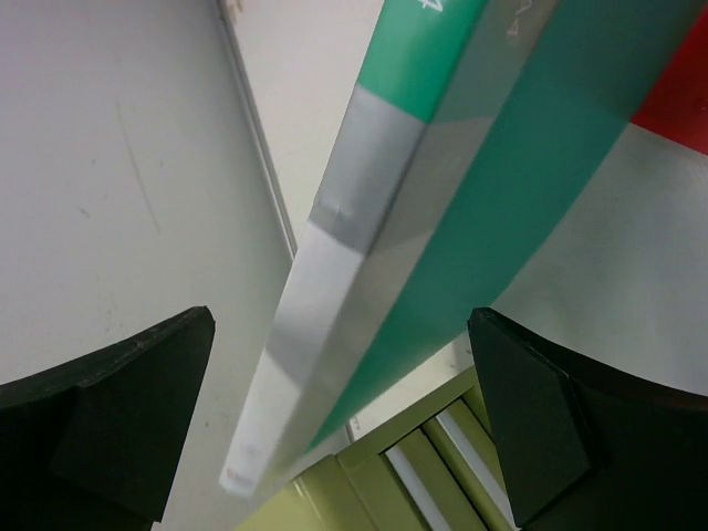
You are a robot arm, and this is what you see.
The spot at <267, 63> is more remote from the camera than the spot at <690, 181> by 0.270 metres.
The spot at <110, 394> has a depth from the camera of 0.090 metres.
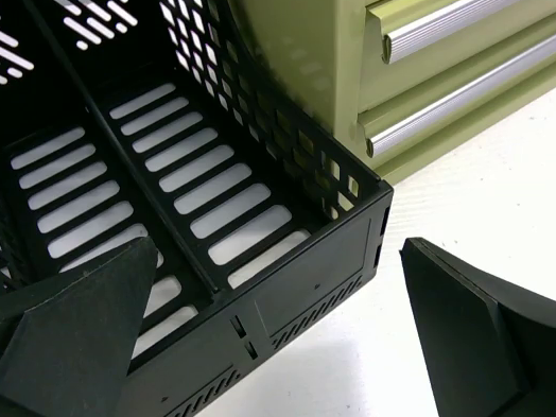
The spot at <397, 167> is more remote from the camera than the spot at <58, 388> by 0.173 metres.
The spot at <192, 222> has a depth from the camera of 0.275 metres.
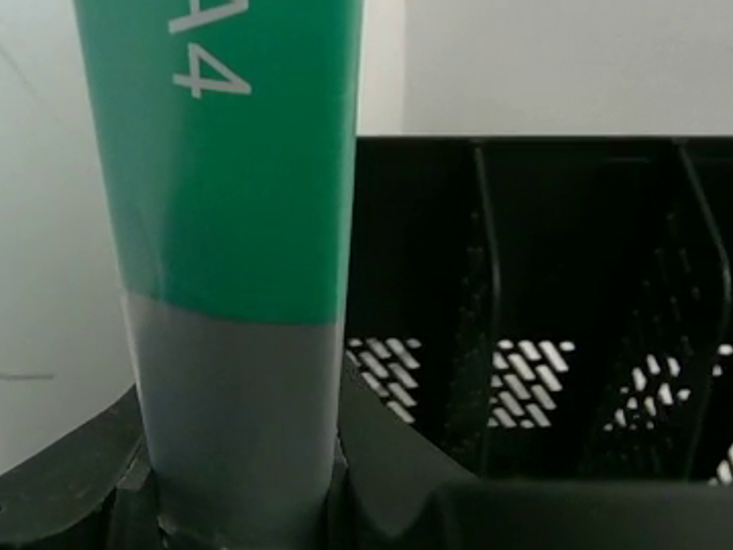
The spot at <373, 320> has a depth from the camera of 0.400 metres.
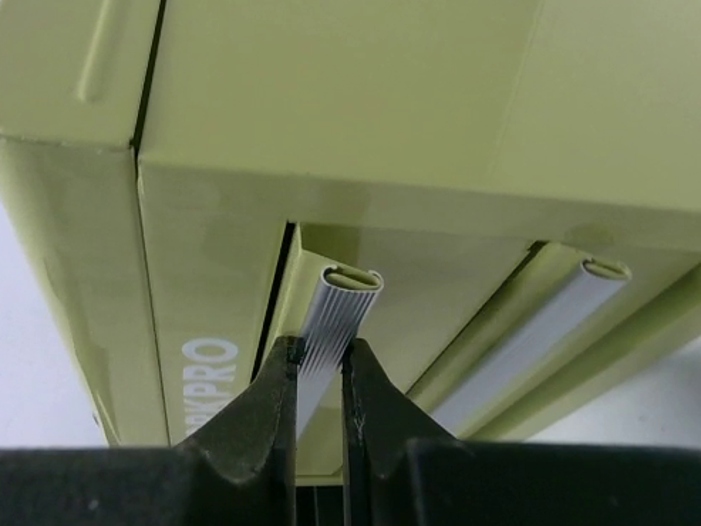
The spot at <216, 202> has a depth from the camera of 0.110 metres.
